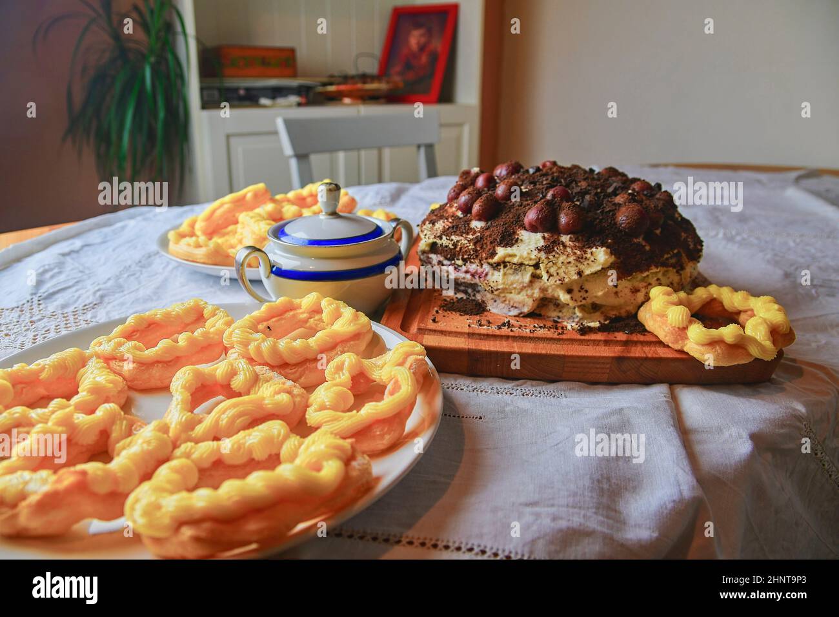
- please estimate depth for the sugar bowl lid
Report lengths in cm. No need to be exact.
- Its depth is about 69 cm.
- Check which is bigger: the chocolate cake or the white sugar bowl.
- Probably the chocolate cake.
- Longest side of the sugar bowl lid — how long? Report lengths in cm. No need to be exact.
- It's 9 cm long.
